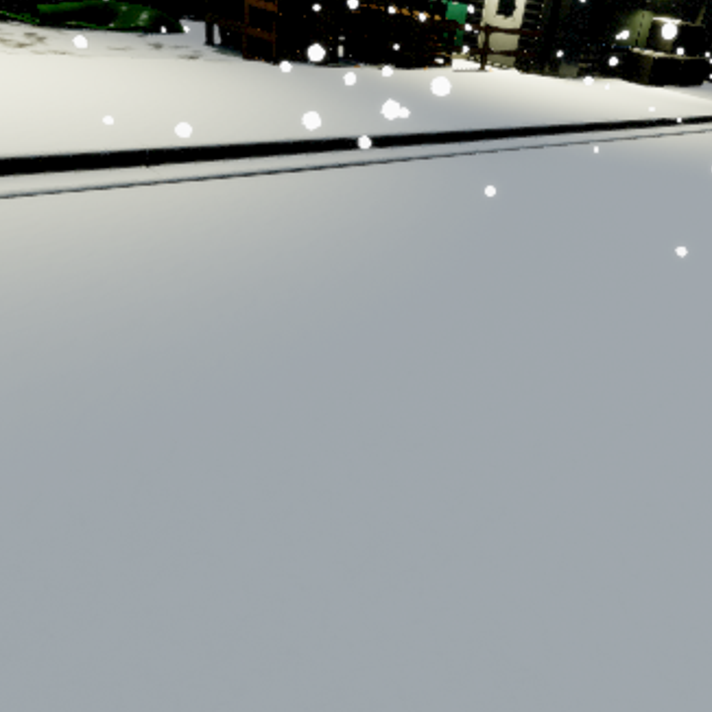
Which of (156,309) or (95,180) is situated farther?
(95,180)

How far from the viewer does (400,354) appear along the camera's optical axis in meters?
4.85

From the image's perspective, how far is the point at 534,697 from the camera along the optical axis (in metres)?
2.71

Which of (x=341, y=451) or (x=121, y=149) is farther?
(x=121, y=149)

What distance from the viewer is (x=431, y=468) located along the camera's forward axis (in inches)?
150

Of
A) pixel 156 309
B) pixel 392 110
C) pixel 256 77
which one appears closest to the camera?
pixel 392 110

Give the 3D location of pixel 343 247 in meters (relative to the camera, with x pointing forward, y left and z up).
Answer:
(6.43, 0.08, 1.01)

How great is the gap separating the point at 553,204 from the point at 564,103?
718 cm

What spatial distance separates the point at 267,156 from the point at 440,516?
6.14 m

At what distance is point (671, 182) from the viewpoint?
10.3 meters

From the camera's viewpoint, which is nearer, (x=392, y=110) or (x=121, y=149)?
(x=392, y=110)

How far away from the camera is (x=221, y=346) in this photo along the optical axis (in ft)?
15.6

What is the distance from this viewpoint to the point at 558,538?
342 cm

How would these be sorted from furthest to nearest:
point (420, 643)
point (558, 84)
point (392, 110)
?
point (558, 84)
point (392, 110)
point (420, 643)

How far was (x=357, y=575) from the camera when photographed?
3180 millimetres

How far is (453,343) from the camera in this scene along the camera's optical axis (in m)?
5.04

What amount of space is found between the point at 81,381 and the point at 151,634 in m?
1.83

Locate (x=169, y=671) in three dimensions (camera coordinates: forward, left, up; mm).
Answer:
(2769, 643, -1115)

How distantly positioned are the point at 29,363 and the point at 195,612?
6.94ft

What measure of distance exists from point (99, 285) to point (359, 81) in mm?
9428

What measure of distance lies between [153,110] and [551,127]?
6729 millimetres

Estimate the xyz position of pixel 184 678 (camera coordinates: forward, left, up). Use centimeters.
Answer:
(275, 59, -113)

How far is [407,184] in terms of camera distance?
8462mm
